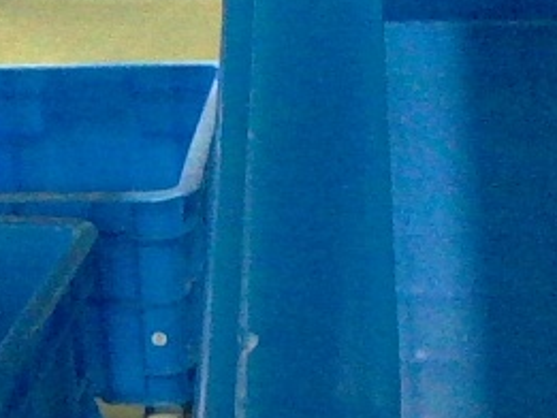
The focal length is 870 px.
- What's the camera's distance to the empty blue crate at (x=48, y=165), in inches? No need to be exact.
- 36in
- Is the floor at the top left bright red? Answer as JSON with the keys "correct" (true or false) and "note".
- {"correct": false, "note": "The surface at the top left is yellowish tan, not bright red."}
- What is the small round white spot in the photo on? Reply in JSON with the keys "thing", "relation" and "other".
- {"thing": "small round white spot", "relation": "on", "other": "outer side of a blue crate"}
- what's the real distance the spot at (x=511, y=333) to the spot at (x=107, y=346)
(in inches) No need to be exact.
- 15in
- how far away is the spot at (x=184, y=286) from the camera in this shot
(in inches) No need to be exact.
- 22in
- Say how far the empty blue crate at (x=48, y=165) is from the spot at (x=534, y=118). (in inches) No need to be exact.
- 28in
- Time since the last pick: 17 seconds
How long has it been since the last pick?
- It has been 17 seconds since the last pick.
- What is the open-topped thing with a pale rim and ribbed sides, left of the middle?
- A plastic crate
